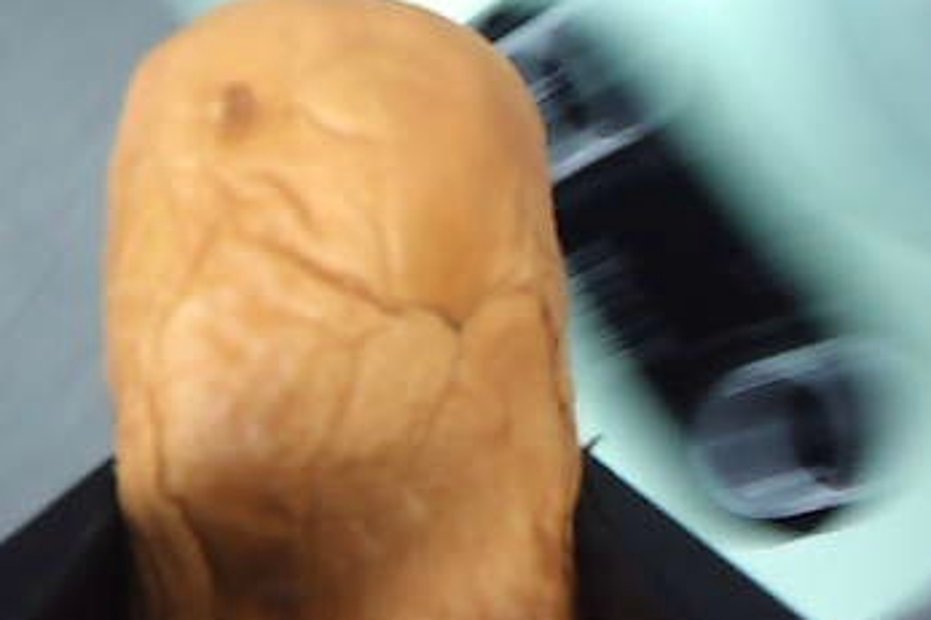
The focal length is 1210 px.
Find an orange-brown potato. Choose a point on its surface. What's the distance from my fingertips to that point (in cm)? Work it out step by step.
Where the fingertips would meet: at (353, 496), depth ≈ 12.3 cm
Orange-brown potato: at (342, 390), depth ≈ 10.6 cm
Ahead = object depth − fingertip depth = 10.6 − 12.3 = -1.7 cm
Right of the fingertips ≈ -0.1 cm
Down from the fingertips ≈ -1.3 cm
Straight-line distance = √(ahead² + right² + down²) = √((-1.7)² + (-0.1)² + (-1.3)²) = 2.1 cm
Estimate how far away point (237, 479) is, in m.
0.106
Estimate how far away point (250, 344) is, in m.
0.107
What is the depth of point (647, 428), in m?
0.259
